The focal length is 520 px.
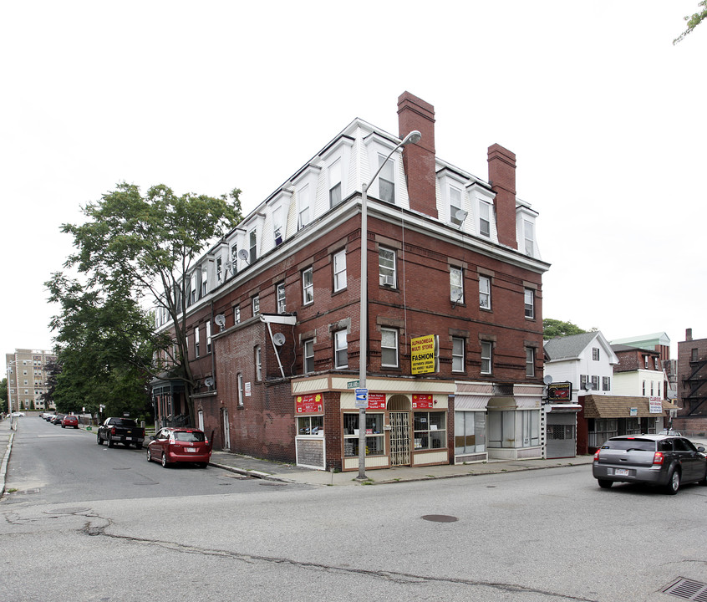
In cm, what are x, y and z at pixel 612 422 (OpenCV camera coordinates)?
(1816, 854, 3625)

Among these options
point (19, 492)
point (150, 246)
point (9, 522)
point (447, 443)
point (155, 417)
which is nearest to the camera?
point (9, 522)

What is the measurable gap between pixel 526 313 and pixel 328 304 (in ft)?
40.7

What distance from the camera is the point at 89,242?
92.2ft

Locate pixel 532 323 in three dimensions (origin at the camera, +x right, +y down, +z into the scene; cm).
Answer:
(976, 121, 2812)

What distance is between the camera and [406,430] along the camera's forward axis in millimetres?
20641

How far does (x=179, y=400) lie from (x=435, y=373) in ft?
83.2

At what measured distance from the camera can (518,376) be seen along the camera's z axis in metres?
26.8

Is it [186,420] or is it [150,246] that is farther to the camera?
[186,420]

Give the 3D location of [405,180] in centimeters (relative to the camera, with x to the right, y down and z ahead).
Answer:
(224, -519, 2217)

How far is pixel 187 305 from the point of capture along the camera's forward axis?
38.9m

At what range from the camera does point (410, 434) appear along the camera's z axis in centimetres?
2059

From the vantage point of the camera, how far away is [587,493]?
13.3 m

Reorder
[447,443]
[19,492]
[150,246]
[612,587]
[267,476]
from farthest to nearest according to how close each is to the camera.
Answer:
1. [150,246]
2. [447,443]
3. [267,476]
4. [19,492]
5. [612,587]

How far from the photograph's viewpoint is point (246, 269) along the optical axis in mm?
28016

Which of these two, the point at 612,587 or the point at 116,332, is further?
the point at 116,332

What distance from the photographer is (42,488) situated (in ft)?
46.9

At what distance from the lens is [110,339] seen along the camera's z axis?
98.7 ft

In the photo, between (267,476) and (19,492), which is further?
(267,476)

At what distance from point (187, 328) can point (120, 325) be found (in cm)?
891

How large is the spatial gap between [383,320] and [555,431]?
1685 cm

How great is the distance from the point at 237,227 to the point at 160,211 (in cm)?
437

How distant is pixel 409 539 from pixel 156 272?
2593 cm
